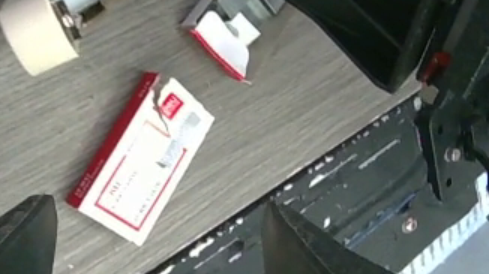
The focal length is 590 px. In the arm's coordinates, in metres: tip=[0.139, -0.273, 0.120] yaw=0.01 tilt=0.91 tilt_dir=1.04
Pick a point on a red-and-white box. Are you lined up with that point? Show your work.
Red-and-white box: at (132, 175)
Spot straight below the gripper: (12, 155)
Offset right in the image ≈ 0.047 m
Offset up in the image ≈ -0.009 m
Image right, in the arm's axes = (cos(yaw), sin(yaw)) = (cos(0.01), sin(0.01)) = (1.000, 0.010)
Image up, in the arm's axes = (-sin(yaw), cos(yaw)) = (-0.010, 1.000)
Move = offset right × image right + offset up × image up = 0.047 × (1.000, 0.010) + (-0.009) × (-0.010, 1.000) = (0.047, -0.009) m
Target = tip + move = (0.139, -0.273) + (0.047, -0.009) = (0.186, -0.282) m
Distance to move = √(0.047² + (-0.009)²) = 0.048 m
Lined up (within 0.02 m)? 0.048 ≥ 0.02, so no
